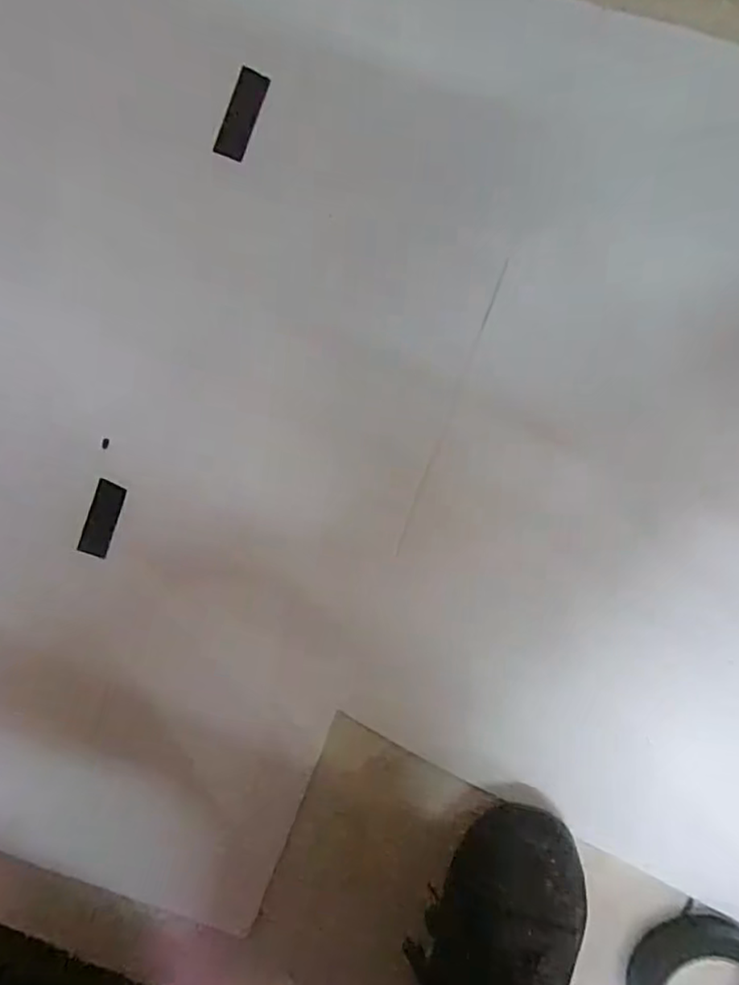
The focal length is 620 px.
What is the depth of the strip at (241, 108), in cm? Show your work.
Opposite edges: (257, 71), (226, 158)
True size ≈ 7.1 cm
Size in pixels = √((257 − 226)² + (158 − 71)²) = 92 px
Depth = focal length × true size / size in pixels = 620 × 7.1 / 92 = 47.8 cm
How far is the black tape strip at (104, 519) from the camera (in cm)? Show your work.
Opposite edges: (115, 483), (90, 556)
True size ≈ 6.1 cm
Size in pixels = √((115 − 90)² + (556 − 483)²) = 77 px
Depth = focal length × true size / size in pixels = 620 × 6.1 / 77 = 49.1 cm
